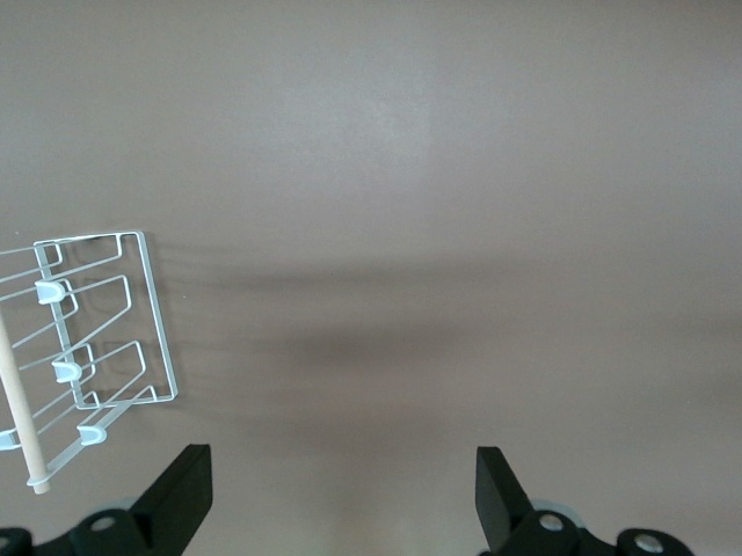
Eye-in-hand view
The gripper stays where it is. In which sideways direction in the picture should the pale wooden dowel be moved to line up with it?
right
Which side should the gripper move toward to increase its distance from the rack @ 60,370?
right
